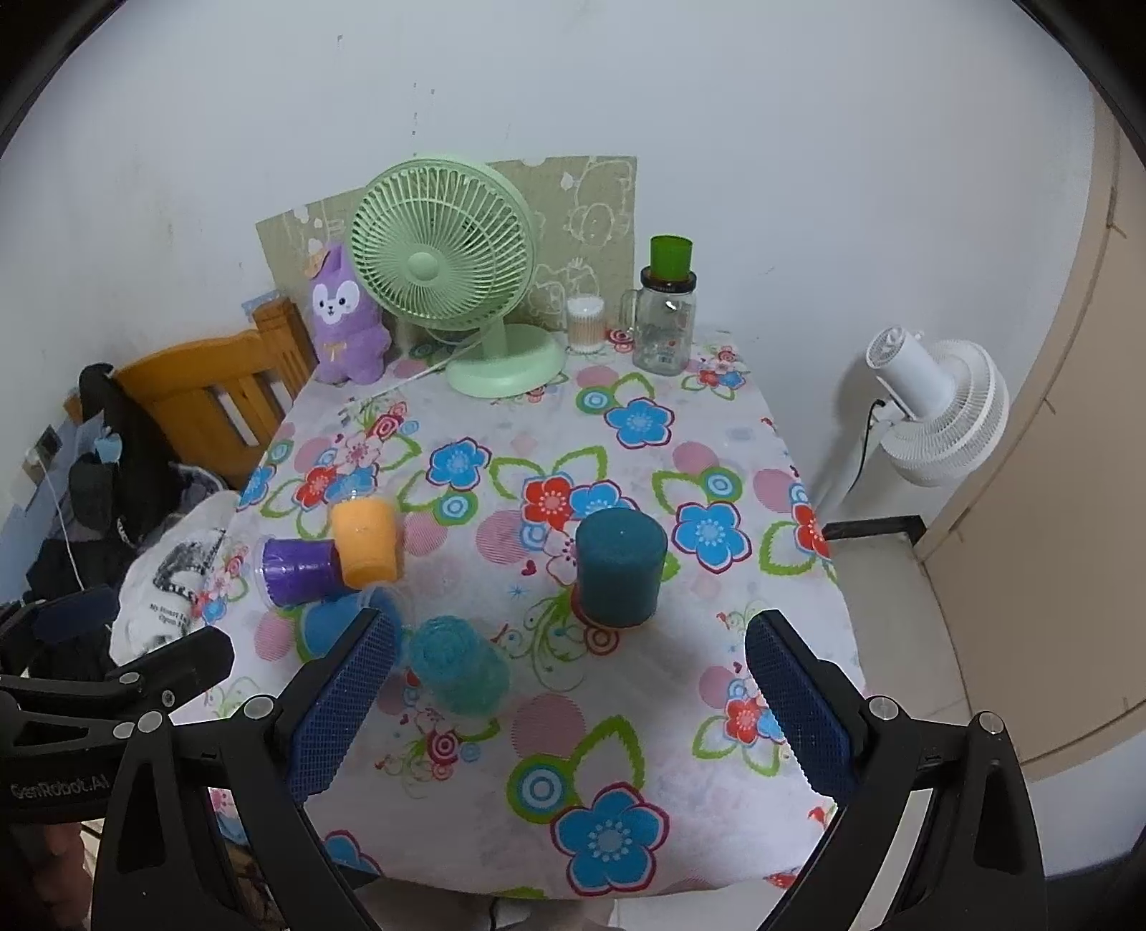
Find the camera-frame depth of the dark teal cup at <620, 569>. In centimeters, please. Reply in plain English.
The dark teal cup at <620, 569> sits 28.6 cm from the camera.
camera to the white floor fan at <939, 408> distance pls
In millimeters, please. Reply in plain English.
The white floor fan at <939, 408> appears at a camera distance of 529 mm.
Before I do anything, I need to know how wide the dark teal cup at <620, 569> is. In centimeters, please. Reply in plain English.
The span of the dark teal cup at <620, 569> from edge to edge is 6.1 cm.
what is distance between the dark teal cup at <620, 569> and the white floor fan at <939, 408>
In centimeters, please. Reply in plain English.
distance from the dark teal cup at <620, 569> to the white floor fan at <939, 408> is roughly 65.2 cm
